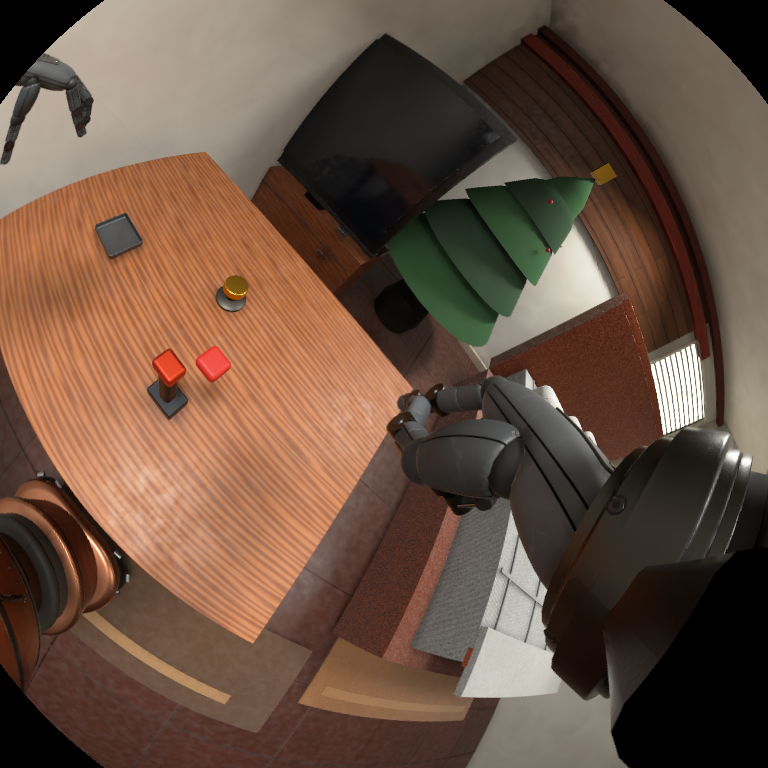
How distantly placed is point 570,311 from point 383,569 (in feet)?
9.24

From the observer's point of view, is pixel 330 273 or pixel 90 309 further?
pixel 330 273

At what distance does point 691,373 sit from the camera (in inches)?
75.63

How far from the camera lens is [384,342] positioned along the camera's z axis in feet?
7.46

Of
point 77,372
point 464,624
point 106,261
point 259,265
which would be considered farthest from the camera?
point 464,624

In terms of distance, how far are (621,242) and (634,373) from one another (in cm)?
120.9

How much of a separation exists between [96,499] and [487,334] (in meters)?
2.19

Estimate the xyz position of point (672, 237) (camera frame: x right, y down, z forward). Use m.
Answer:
(2.576, -1.308, 1.363)

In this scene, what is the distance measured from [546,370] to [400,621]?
2.10 m

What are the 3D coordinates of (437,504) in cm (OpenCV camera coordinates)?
(29.8, 67.1, 147.9)

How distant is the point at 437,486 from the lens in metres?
0.09

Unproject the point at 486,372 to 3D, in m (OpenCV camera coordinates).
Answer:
(0.879, -0.099, 2.349)

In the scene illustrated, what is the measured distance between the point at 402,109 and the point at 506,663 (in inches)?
106.73

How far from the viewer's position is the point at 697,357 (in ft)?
5.86

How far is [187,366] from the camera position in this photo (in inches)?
21.36

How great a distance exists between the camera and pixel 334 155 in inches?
49.82

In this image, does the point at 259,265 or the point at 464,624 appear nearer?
the point at 259,265

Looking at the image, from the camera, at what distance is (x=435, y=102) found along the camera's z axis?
901 mm

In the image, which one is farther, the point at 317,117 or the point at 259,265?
the point at 317,117

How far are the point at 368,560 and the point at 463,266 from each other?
1792mm

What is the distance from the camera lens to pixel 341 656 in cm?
104.4

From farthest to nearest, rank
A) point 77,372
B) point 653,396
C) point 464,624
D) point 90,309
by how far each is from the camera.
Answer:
point 653,396 > point 464,624 > point 90,309 > point 77,372

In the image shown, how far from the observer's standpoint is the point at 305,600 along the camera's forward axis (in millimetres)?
1122
